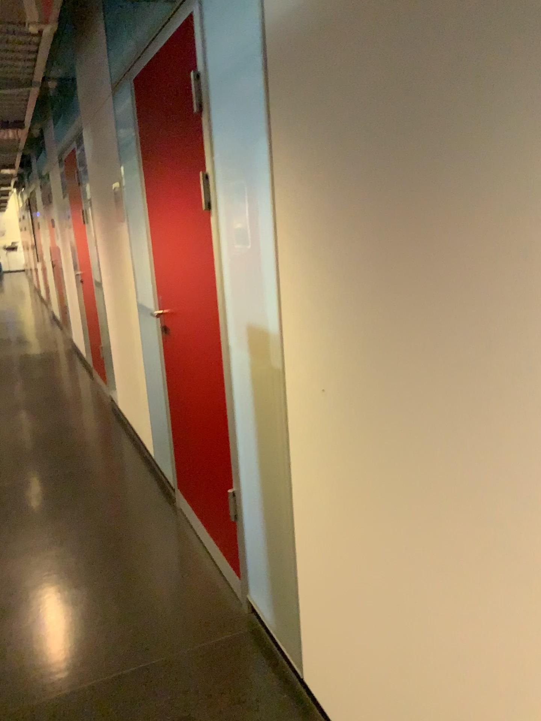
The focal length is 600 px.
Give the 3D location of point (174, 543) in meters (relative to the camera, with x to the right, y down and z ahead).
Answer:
(-0.44, 0.88, 2.76)

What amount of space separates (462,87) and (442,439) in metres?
0.56

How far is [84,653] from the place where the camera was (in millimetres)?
2094

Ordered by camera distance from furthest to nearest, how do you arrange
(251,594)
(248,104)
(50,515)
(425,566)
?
(50,515), (251,594), (248,104), (425,566)

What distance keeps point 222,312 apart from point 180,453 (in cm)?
107

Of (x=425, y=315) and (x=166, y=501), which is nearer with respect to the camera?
(x=425, y=315)

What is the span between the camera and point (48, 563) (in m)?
2.68

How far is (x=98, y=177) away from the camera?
3.74m

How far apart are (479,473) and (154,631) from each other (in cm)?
166

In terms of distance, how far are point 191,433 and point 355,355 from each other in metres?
1.57

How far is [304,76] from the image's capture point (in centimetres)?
131

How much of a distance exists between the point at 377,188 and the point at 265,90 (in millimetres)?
599

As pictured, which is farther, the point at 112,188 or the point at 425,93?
the point at 112,188

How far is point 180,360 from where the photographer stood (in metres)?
2.77

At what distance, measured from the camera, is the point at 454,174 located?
908 millimetres

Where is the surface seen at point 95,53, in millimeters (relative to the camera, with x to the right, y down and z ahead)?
(-941, -1624, 3254)

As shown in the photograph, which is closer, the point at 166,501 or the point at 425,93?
the point at 425,93

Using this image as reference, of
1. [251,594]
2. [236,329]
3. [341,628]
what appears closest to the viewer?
[341,628]

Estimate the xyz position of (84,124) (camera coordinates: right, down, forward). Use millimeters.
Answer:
(-1092, -1352, 3545)

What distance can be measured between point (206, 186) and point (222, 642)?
5.22 feet

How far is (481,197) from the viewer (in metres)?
0.86

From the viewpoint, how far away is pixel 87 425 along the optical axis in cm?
453

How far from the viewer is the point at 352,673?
1.51 meters
